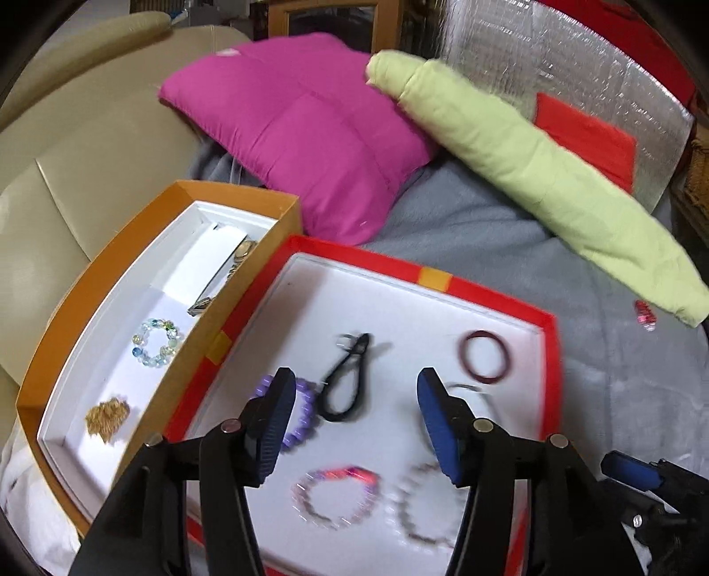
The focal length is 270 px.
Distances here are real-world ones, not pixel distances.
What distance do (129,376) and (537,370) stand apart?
37.4 cm

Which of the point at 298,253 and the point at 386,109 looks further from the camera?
the point at 386,109

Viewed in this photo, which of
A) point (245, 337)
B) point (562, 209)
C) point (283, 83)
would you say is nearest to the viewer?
point (245, 337)

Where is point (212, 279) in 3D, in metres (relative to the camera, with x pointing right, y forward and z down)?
(-0.142, 0.247, -0.023)

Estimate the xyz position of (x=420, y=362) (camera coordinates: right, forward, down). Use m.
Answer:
(0.052, 0.204, 0.046)

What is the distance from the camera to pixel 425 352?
210mm

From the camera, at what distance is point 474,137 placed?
273 mm

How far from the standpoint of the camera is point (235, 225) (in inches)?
10.65

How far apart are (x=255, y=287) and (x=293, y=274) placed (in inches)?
1.85

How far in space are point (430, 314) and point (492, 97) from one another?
330 mm

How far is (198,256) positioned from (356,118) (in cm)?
24.5

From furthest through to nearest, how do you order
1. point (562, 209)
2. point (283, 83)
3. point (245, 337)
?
point (562, 209) → point (283, 83) → point (245, 337)

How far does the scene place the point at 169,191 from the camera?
26.7 cm

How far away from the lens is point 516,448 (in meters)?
0.066

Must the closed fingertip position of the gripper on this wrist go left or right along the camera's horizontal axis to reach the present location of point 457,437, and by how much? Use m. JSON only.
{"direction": "right", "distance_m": 0.031}

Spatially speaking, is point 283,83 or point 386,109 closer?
point 283,83

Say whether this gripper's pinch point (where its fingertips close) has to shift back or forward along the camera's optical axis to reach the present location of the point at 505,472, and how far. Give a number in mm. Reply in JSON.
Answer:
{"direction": "back", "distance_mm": 78}

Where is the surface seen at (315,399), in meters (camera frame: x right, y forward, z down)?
(-0.028, 0.185, 0.069)

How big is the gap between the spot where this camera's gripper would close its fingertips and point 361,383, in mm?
64

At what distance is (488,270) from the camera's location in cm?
27.3

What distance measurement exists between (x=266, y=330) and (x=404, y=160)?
27.3cm

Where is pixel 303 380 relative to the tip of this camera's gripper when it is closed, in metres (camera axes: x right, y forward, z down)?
(-0.037, 0.062, 0.022)

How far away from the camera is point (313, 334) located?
0.718 feet

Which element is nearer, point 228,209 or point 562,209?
point 228,209

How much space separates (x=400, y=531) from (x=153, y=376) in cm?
23.2

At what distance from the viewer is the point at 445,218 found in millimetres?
324

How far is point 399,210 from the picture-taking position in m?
0.327
